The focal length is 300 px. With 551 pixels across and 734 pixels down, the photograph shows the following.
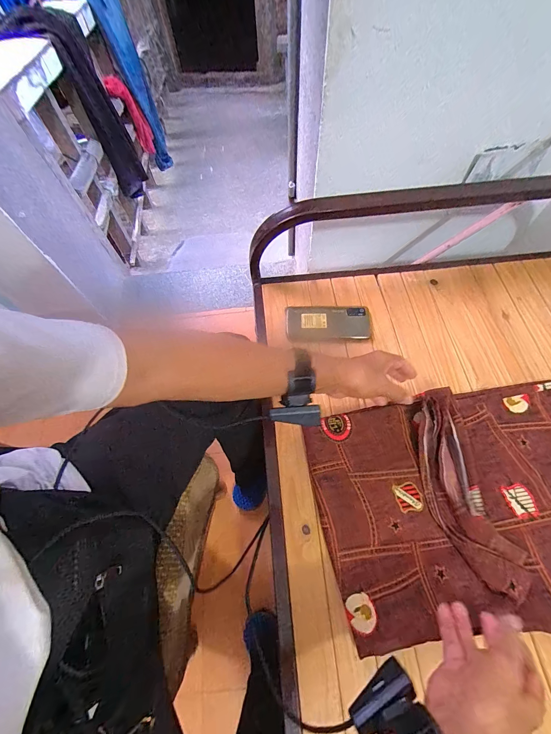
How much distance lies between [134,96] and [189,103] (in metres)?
0.883

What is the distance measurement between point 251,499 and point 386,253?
803 millimetres

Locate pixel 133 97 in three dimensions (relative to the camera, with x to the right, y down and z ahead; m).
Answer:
(-0.527, -1.000, 1.106)

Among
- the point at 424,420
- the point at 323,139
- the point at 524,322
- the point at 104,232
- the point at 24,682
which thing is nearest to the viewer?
the point at 24,682

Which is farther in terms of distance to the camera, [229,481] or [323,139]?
[229,481]

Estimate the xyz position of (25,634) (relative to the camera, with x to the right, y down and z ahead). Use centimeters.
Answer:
(-21.1, 22.5, 25.1)

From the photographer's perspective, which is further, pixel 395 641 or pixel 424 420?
pixel 424 420

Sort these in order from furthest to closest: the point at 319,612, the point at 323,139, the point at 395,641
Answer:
the point at 323,139 > the point at 319,612 > the point at 395,641

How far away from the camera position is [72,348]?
0.820 feet

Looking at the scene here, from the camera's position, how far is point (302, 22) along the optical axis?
2.238 ft

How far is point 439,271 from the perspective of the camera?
644 mm

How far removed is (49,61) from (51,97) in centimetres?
8.0

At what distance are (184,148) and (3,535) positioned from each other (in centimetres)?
207.6

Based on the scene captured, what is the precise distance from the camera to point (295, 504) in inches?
17.71

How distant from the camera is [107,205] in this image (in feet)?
3.502

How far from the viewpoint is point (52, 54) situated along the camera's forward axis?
0.780 m

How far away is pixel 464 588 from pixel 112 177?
1.489 m

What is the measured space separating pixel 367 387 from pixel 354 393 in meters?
0.019

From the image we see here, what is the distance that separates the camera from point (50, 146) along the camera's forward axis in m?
0.889

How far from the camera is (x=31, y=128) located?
28.60 inches

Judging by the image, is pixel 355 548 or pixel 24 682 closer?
pixel 24 682

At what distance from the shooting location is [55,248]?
2.602 ft

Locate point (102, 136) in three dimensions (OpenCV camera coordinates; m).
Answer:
(-0.634, -0.848, 1.093)
